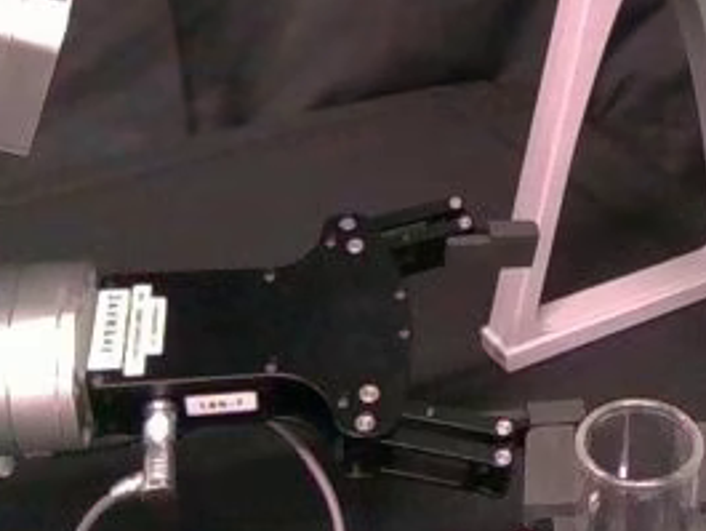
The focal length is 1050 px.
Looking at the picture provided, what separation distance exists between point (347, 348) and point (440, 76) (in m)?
0.515

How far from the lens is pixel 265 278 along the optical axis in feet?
1.174

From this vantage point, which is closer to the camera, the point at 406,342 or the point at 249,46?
the point at 406,342

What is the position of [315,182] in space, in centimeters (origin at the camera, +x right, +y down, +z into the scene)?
(-2.3, -5.5, 70.3)

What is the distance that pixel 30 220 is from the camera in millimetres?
689

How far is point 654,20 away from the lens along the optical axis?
0.833 metres

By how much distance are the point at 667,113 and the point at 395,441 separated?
2.087ft

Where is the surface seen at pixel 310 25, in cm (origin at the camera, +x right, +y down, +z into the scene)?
(-3.1, -17.5, 77.0)

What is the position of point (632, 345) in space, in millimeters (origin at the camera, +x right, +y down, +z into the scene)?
(139, 41, 518)

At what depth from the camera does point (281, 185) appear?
70.2 centimetres

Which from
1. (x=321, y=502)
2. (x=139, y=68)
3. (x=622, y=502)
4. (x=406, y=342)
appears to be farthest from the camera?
(x=139, y=68)

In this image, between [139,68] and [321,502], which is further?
[139,68]

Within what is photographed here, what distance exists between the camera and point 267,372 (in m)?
0.334

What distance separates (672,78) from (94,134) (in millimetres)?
461

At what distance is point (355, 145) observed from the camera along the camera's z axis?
2.447 feet

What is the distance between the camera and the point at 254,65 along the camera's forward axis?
0.776 metres

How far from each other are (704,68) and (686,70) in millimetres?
392

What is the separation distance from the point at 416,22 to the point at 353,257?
46.4cm

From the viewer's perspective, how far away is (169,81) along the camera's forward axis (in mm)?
758

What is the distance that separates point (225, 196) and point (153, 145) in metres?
0.101

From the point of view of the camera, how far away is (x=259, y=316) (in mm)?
347

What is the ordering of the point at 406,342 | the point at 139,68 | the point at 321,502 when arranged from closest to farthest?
the point at 406,342, the point at 321,502, the point at 139,68
